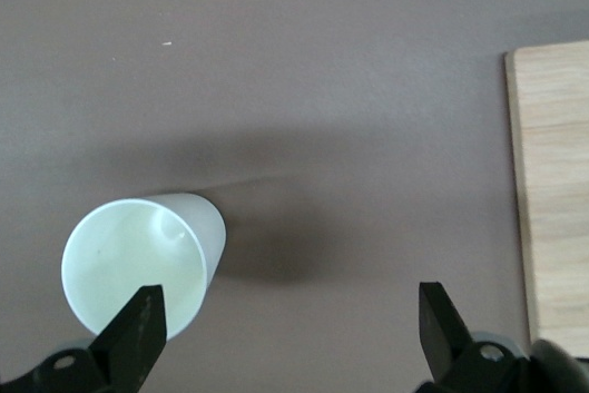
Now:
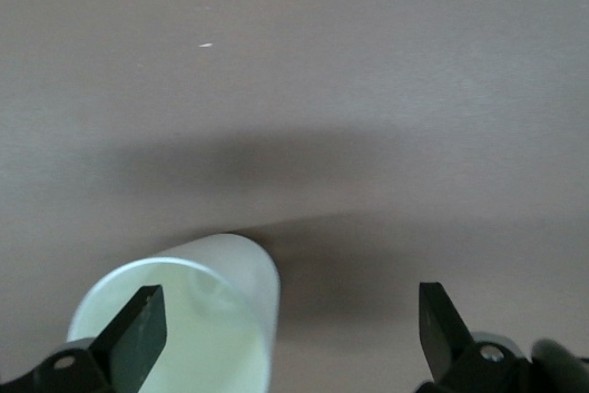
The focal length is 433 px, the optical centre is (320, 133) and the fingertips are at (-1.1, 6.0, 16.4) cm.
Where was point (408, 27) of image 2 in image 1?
[327, 30]
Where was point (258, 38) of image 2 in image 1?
[209, 38]
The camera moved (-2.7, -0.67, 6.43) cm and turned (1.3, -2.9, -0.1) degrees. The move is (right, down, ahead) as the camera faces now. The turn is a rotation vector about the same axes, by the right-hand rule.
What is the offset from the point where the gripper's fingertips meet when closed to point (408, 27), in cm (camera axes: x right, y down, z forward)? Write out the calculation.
Same point in image 1: (327, 30)
Lens distortion: small
Corrected for the turn = (327, 30) rotated by (-1.3, 2.9, 0.1) degrees = (349, 40)
Disparity in x = 349 - 408 = -59 px
Pixels from centre = 349 - 320 = 29 px
Depth = (focal length * move right - pixels from centre * move ahead) / disparity = (433 * (-2.7) - 29 * 6.43) / (-59) = (-1169.1 - 186.47) / (-59) = -1355.57 / (-59) = 23.0 cm
Right of the camera = (x - centre x) * depth / focal length = (408 - 320) * 23.0 / 433 = 4.7 cm
Down from the camera = (y - centre y) * depth / focal length = (27 - 133) * 23.0 / 433 = -5.6 cm
From the fingertips = (right, down, depth) - fingertips = (4.7, -5.6, 23.0) - (-1.1, 6.0, 16.4) = (5.8, -11.6, 6.6) cm
Would the fingertips close on that exact spot? no
